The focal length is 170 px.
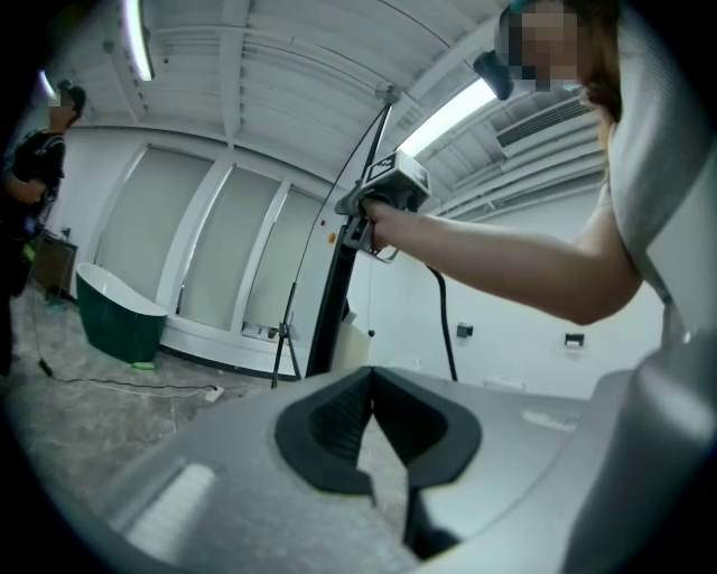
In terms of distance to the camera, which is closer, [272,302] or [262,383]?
[262,383]

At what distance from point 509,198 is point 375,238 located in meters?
2.146

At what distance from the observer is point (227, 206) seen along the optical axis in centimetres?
158.8

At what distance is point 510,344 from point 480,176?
1.700 m

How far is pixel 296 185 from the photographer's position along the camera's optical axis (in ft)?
6.484

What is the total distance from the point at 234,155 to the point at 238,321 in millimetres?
2055

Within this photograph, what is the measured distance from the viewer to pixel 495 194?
1.329 m

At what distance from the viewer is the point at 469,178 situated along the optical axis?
1499mm

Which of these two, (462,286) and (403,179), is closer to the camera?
(403,179)

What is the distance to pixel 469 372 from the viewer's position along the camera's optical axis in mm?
1390

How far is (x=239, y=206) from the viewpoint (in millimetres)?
1651

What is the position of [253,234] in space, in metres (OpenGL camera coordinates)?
(-1.249, 0.585, -1.723)

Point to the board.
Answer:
[336,302]

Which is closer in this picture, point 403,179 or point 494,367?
point 403,179

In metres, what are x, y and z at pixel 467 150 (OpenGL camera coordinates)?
(1.051, 1.336, -1.247)

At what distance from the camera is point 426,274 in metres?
2.310

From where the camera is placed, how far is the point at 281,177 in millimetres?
1876

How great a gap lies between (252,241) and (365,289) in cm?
149.8
